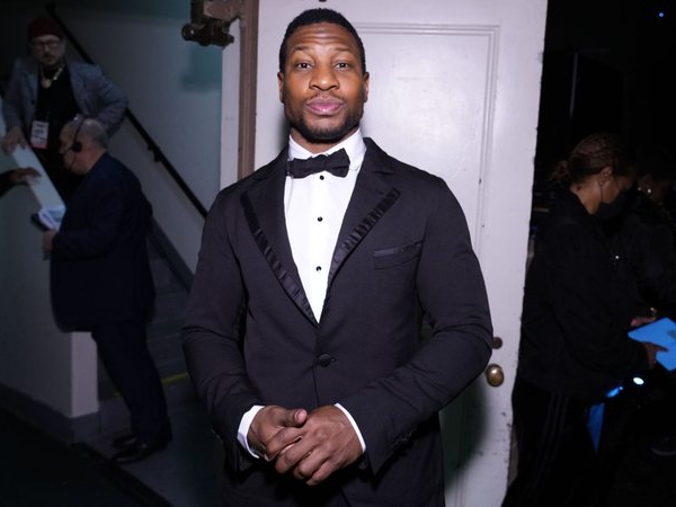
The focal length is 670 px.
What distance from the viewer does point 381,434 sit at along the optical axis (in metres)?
1.25

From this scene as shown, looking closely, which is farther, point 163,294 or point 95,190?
point 163,294

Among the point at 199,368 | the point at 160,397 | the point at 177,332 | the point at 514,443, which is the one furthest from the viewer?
the point at 177,332

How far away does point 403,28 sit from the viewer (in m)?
2.05

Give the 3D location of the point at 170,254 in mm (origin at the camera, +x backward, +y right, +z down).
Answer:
(-5487, -1364, 5)

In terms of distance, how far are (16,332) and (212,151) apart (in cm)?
191

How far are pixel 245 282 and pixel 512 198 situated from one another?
3.16ft

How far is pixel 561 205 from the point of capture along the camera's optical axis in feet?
8.06

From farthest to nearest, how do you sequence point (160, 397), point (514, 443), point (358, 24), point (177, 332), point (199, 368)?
point (177, 332) > point (160, 397) > point (514, 443) > point (358, 24) > point (199, 368)

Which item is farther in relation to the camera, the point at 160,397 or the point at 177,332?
the point at 177,332

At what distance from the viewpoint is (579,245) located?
2321 mm

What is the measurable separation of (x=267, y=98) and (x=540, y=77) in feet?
2.72

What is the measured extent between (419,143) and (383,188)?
0.67 m

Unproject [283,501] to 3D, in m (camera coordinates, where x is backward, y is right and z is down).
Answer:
(-1.45, -0.12, 0.54)

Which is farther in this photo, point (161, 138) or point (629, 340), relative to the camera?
point (161, 138)

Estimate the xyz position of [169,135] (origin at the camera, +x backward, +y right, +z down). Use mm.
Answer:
(-5538, -1386, -969)

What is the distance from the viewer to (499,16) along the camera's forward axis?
1.98 metres

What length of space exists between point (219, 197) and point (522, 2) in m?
1.08

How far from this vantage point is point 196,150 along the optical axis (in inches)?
210

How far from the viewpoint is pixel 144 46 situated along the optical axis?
18.0 ft

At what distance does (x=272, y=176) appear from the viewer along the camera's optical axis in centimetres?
158

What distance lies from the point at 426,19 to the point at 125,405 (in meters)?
3.17

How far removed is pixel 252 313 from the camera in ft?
4.91
